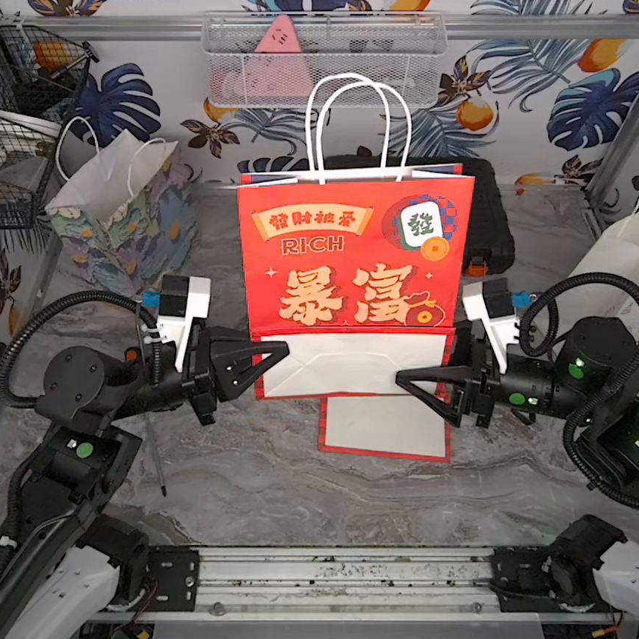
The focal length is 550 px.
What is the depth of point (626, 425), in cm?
53.7
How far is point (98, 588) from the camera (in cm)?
61.2
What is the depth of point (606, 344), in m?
0.510
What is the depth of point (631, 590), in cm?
59.8
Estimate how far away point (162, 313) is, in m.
0.518
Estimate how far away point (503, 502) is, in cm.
83.5
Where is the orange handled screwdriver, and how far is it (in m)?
(149, 425), 0.906 m
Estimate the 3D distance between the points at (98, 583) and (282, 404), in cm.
38.1
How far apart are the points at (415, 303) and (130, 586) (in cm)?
49.2
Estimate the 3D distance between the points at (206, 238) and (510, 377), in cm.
73.5
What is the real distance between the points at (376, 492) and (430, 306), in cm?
42.2
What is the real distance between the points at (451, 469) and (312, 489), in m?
0.220
